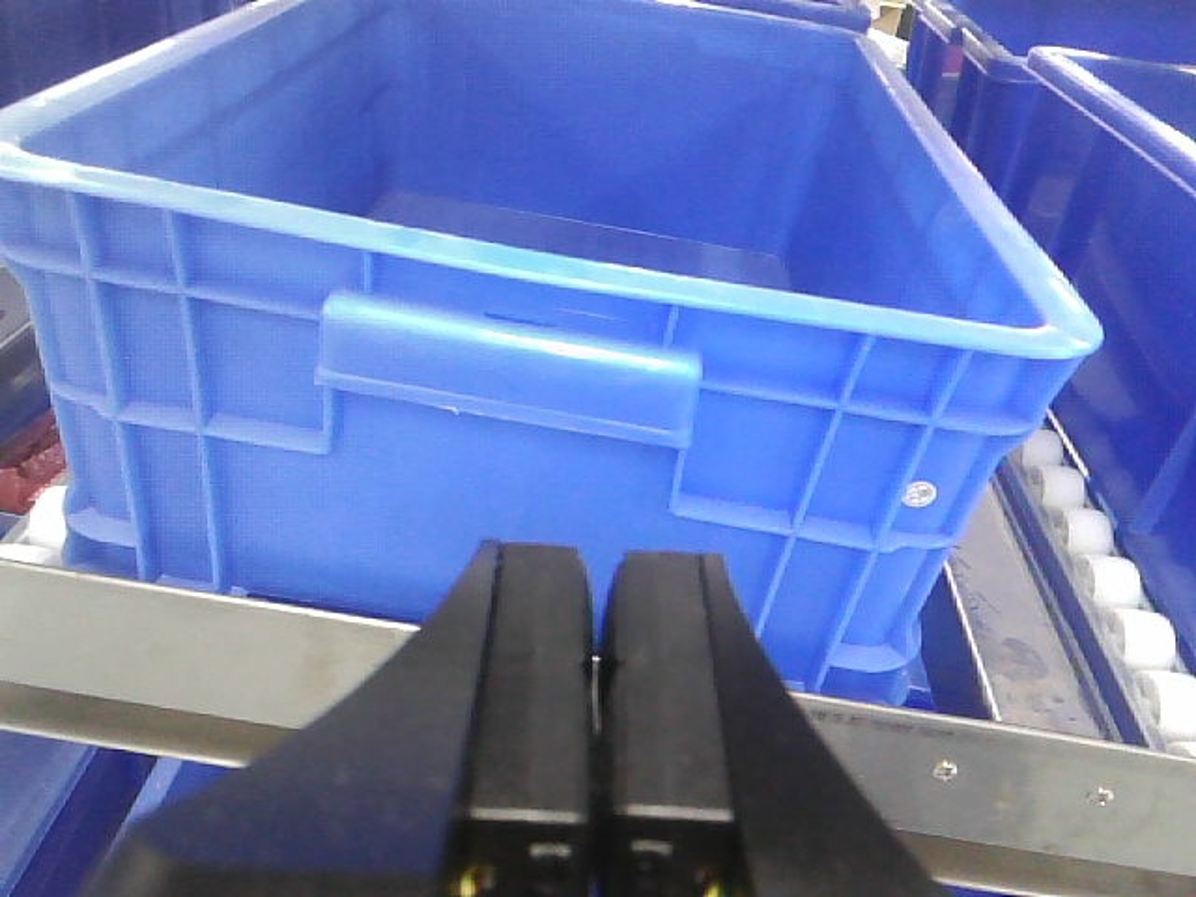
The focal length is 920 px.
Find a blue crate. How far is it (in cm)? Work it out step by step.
Pixel: (524, 299)
Endpoints: (42, 353), (1092, 353)
Span in the image = 1092 - 42 = 1050 px
True span ~ 31.4 cm
Distance from the camera = focal length * true span / span in the image = 920 * 31.4 / 1050 = 27.5 cm
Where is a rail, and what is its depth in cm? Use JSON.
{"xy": [1047, 767], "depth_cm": 32.6}
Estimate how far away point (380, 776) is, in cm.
7.5
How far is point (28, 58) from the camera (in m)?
0.610
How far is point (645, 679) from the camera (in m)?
0.094
